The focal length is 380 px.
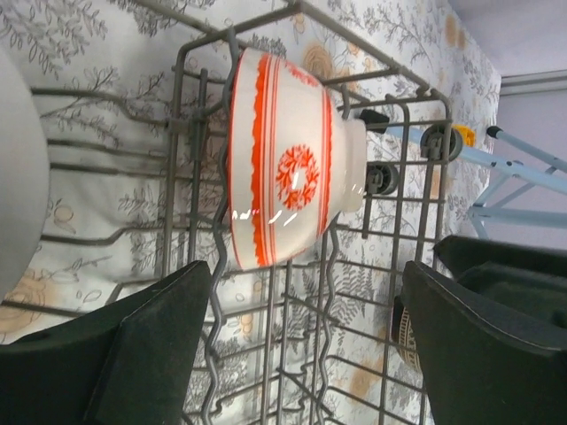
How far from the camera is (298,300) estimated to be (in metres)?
0.30

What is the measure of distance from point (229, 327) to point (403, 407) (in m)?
0.34

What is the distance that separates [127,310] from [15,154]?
0.05 meters

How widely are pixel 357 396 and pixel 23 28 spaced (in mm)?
402

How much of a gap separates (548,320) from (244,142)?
12.9cm

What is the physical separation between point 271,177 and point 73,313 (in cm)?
12.3

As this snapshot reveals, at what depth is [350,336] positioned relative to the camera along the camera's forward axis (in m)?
0.37

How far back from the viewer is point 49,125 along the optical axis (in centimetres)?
17.9

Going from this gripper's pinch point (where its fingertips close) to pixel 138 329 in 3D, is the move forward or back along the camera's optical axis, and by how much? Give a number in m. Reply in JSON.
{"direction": "back", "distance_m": 0.059}

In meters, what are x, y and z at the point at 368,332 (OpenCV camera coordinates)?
(0.091, 0.129, 0.401)

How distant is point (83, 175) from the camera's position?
0.19m

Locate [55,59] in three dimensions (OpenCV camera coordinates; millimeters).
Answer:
(-102, -69, 179)

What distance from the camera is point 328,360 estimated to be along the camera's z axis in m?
0.35

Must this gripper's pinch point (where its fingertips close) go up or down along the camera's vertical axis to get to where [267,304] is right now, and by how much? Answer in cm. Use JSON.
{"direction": "down", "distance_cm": 4.8}

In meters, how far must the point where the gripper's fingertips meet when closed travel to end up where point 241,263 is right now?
0.04

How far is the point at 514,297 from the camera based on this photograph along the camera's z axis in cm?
12.8

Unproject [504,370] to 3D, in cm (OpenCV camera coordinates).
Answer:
(4.2, 3.0, 6.9)

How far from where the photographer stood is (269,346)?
0.929 ft

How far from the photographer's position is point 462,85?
1.753ft

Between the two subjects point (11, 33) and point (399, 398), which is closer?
point (11, 33)

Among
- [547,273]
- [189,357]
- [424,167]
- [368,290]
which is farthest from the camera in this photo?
[424,167]

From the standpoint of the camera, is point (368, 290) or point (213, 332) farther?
point (368, 290)

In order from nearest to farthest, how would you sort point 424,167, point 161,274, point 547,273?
point 547,273 → point 161,274 → point 424,167

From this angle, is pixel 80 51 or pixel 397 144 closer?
pixel 80 51

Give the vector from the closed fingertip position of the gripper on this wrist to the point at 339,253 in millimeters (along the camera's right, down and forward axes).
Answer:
(43, 18, 202)

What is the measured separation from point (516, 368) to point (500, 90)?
30.98 inches

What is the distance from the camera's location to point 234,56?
17.0 cm
